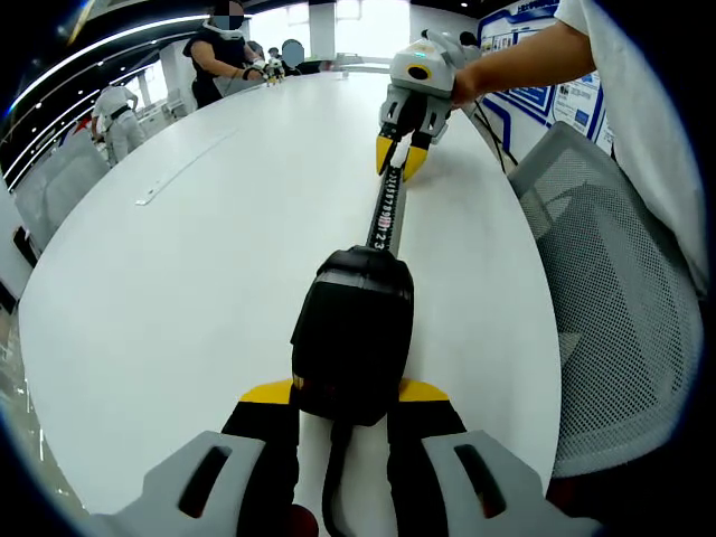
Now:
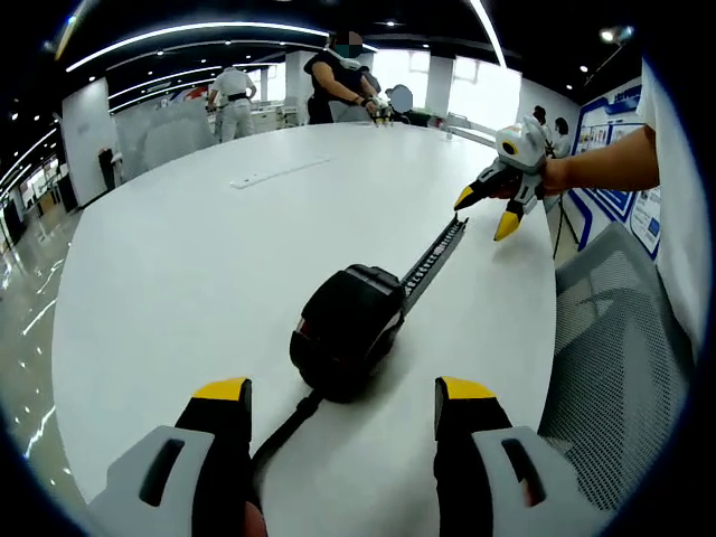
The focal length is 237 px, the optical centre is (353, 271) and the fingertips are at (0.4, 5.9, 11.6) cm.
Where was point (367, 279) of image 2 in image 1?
[362, 279]
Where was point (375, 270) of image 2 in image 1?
[357, 256]
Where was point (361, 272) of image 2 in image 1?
[349, 270]
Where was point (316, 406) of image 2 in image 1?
[350, 433]
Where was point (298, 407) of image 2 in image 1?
[332, 440]
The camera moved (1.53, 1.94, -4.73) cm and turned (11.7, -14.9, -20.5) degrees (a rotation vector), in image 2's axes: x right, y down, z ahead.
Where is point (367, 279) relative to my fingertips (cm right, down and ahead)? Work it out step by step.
In image 1: (362, 279)
Lens distortion: small
Without the rotation = (362, 279) rotated by (-11.7, 14.9, 20.5) degrees = (413, 344)
Disparity in y = 344 - 279 = 65 px
Pixels from centre = 344 - 271 = 73 px
Depth = (focal length * move down - pixels from centre * move ahead) / disparity = (237 * 1.94 - 73 * (-4.73)) / 65 = (459.78 - (-345.29)) / 65 = 805.07 / 65 = 12.4 cm
Right of the camera = (x - centre x) * depth / focal length = (367 - 353) * 12.4 / 237 = 0.7 cm
Down from the camera = (y - centre y) * depth / focal length = (279 - 271) * 12.4 / 237 = 0.4 cm
Offset = (right, down, depth) - fingertips = (0.7, 0.4, 12.4) - (0.4, 5.9, 11.6) = (0.3, -5.5, 0.8) cm
Would closing now pinch that exact spot? no
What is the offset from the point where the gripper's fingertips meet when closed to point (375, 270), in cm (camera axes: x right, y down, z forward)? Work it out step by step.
In image 1: (357, 256)
Lens distortion: small
Without the rotation = (357, 256) rotated by (-11.7, 14.9, 20.5) degrees = (416, 318)
Disparity in y = 318 - 270 = 48 px
Pixels from centre = 318 - 271 = 47 px
Depth = (focal length * move down - pixels from centre * move ahead) / disparity = (237 * 1.94 - 47 * (-4.73)) / 48 = (459.78 - (-222.31)) / 48 = 682.09 / 48 = 14.2 cm
Right of the camera = (x - centre x) * depth / focal length = (375 - 353) * 14.2 / 237 = 1.3 cm
Down from the camera = (y - centre y) * depth / focal length = (270 - 271) * 14.2 / 237 = -0.1 cm
Offset = (right, down, depth) - fingertips = (1.3, -0.1, 14.2) - (0.4, 5.9, 11.6) = (0.9, -6.0, 2.6) cm
Would closing now pinch that exact spot? no
